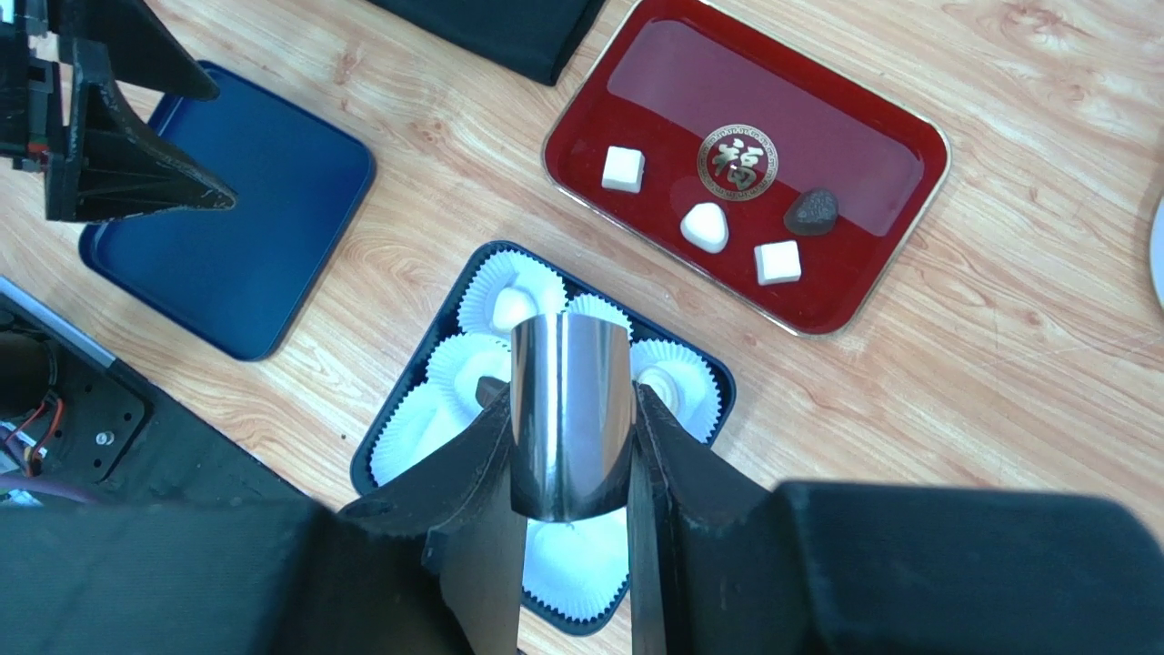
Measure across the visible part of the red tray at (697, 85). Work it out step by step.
True size ≈ 24.1 cm
Edges: (595, 63), (898, 249)
Size in the image = √((898 - 595)² + (249 - 63)²) = 356 px
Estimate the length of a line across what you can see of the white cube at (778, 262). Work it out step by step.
True size ≈ 2.8 cm
Edges: (756, 265), (800, 260)
Size in the image = √((800 - 756)² + (265 - 260)²) = 44 px
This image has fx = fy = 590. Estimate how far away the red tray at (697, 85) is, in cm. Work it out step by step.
Distance = focal length · true size / size in the image = 590 · 24.1 / 356 = 39.9 cm
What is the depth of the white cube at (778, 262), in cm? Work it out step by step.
Distance = focal length · true size / size in the image = 590 · 2.8 / 44 = 37.5 cm
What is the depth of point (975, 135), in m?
0.396
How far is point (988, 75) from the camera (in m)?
0.399
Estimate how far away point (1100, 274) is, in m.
0.379
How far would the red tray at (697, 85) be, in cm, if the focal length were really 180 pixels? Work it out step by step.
Distance = focal length · true size / size in the image = 180 · 24.1 / 356 = 12.2 cm
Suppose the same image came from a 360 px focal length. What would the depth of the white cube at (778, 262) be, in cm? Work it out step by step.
Distance = focal length · true size / size in the image = 360 · 2.8 / 44 = 22.9 cm
